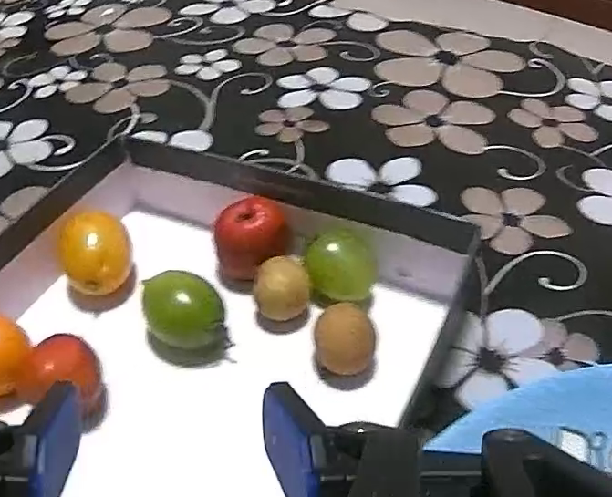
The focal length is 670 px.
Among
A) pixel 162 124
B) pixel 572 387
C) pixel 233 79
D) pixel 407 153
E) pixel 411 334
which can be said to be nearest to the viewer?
pixel 572 387

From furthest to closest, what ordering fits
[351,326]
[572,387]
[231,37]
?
1. [231,37]
2. [351,326]
3. [572,387]

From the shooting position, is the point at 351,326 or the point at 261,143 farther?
the point at 261,143

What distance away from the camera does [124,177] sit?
32.1 centimetres

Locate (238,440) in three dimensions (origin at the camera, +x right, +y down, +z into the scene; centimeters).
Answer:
(-2.2, 6.8, 23.4)

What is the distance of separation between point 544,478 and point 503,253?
0.231 metres

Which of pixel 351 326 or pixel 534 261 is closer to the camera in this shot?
pixel 351 326

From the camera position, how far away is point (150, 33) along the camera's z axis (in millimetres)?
508

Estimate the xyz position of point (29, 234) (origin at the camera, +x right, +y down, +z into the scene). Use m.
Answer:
(-0.118, -0.006, 0.274)

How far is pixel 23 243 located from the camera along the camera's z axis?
0.271m

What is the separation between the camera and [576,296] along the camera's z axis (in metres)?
0.284

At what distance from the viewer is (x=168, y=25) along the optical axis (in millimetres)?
518

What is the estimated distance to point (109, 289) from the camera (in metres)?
0.279

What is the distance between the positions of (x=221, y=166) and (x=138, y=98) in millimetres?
161

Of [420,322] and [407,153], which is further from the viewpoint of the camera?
[407,153]

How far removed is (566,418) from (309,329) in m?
0.110

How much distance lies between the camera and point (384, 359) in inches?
10.28

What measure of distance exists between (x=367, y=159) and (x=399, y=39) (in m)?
0.157

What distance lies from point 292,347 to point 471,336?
7.3cm

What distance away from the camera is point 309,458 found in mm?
102

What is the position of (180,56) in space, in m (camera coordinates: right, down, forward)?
(-0.088, -0.139, 0.472)

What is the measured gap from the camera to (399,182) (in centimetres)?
35.2

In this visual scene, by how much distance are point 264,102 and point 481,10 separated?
1.427m
